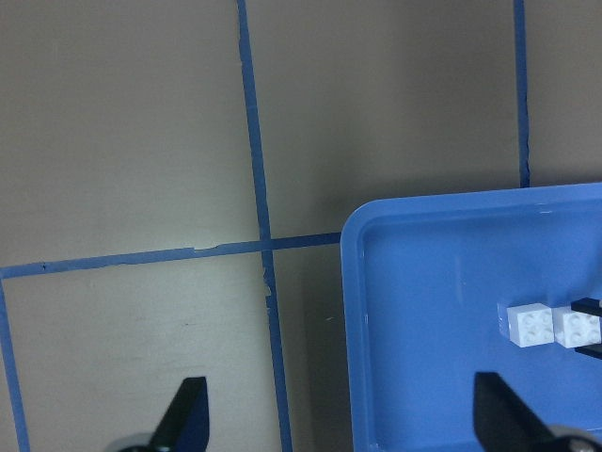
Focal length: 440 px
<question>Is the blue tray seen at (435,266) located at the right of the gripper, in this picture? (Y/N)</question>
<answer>Y</answer>
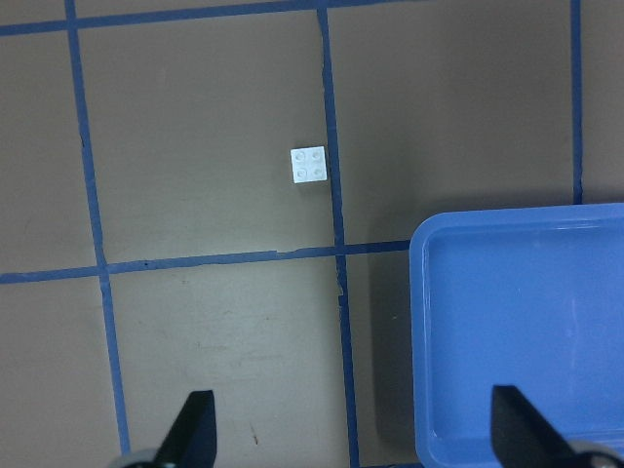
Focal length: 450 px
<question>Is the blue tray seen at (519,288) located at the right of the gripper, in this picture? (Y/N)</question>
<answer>Y</answer>
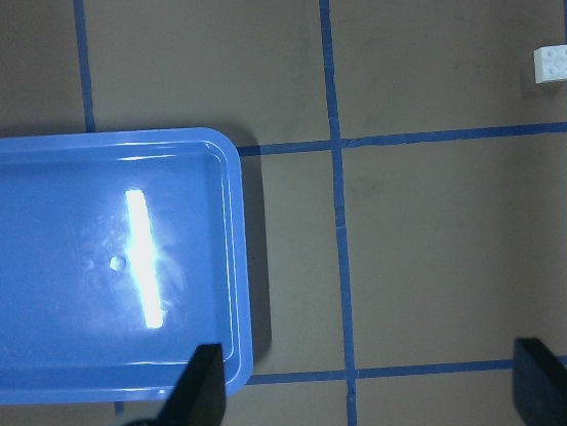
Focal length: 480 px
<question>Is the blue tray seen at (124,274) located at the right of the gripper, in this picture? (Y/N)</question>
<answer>N</answer>
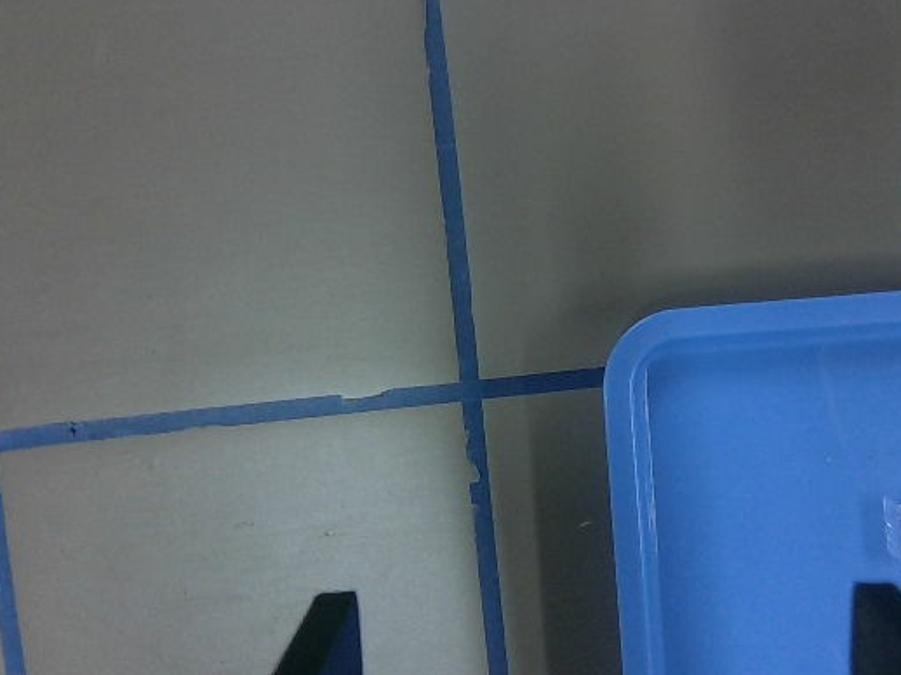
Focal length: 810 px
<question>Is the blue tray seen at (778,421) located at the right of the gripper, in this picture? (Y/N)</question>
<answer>Y</answer>
